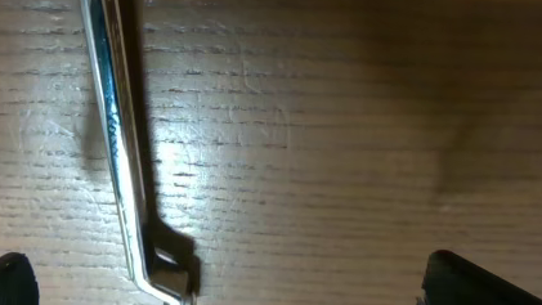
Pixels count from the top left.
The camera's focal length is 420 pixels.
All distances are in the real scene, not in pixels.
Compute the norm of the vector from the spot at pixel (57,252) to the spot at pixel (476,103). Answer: Close to 12.3 cm.
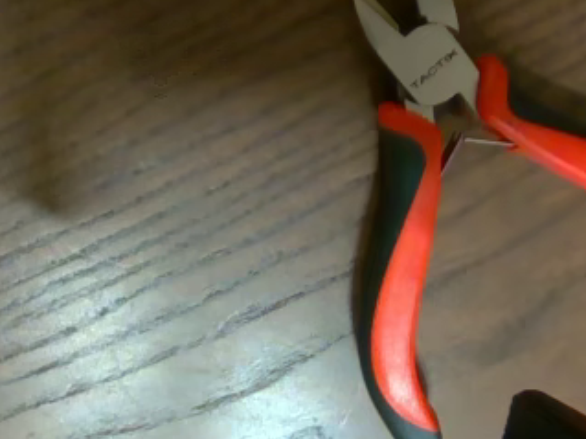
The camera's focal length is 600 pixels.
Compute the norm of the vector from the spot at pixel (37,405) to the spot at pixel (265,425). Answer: Close to 5.6 cm.
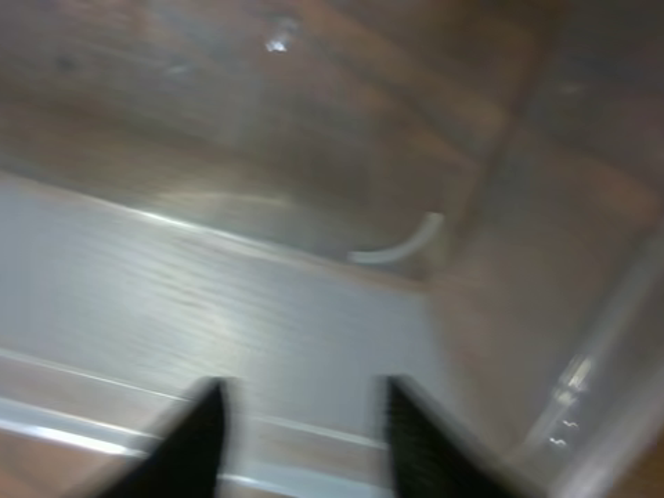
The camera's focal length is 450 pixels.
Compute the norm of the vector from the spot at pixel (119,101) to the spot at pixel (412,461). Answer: Close to 15.7 cm.
